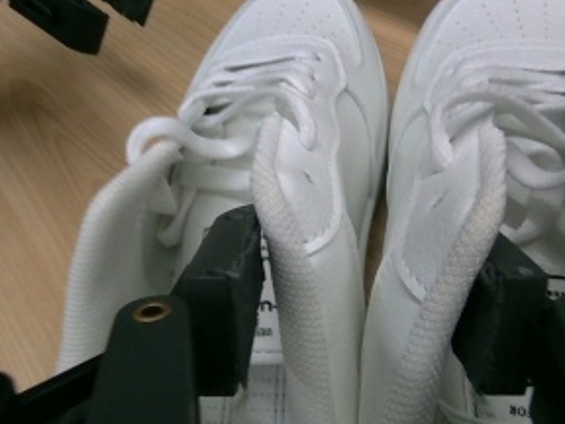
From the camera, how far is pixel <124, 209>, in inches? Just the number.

4.1

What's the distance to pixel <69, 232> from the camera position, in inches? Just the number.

9.5

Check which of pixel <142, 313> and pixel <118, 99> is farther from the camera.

pixel <118, 99>

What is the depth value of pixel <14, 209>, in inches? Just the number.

10.3

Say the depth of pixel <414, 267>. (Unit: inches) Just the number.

3.4

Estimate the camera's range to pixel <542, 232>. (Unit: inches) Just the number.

4.8

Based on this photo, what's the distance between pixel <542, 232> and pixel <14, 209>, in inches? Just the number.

10.8

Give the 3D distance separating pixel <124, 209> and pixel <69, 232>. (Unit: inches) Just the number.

6.2

